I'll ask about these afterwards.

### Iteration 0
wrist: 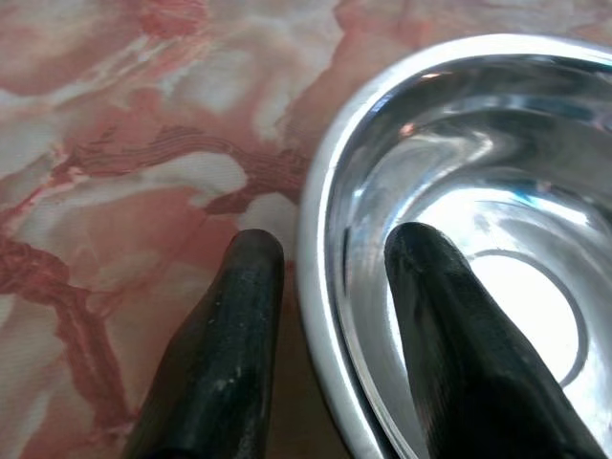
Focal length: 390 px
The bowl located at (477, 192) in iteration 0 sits 149 millimetres from the camera.

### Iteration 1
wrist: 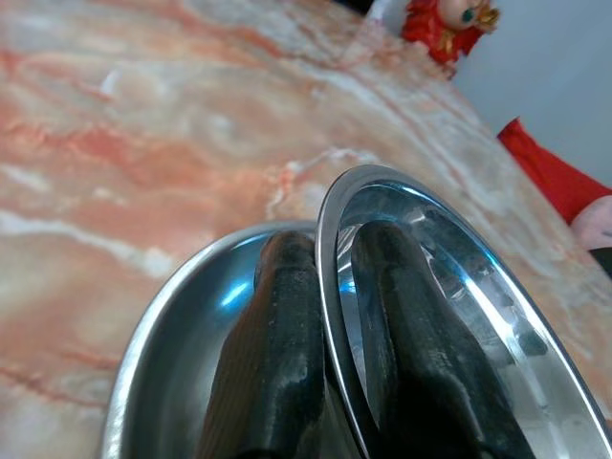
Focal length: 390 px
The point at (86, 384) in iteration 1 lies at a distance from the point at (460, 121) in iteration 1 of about 580 millimetres.

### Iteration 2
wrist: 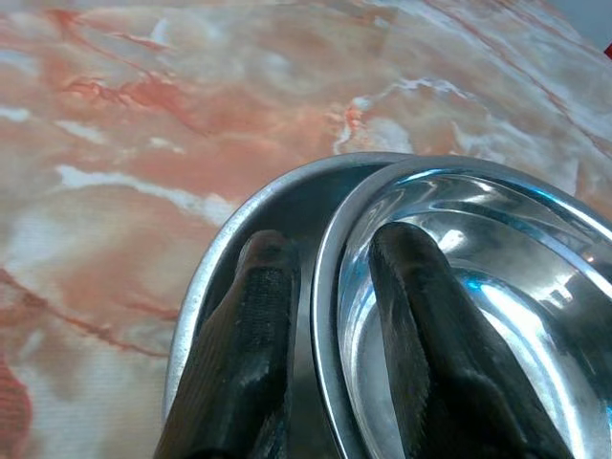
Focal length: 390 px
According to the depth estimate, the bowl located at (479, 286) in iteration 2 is 165 millimetres from the camera.
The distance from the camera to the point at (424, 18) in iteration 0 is 210 millimetres.
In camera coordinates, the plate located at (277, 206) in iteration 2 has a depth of 153 millimetres.
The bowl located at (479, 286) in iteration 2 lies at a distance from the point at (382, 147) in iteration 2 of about 98 millimetres.
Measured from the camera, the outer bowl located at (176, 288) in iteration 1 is 147 millimetres away.
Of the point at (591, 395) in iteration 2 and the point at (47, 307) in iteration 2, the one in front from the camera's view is the point at (47, 307) in iteration 2.
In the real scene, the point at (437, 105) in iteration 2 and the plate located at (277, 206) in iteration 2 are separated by 179 millimetres, point to point.
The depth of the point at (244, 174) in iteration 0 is 141 millimetres.
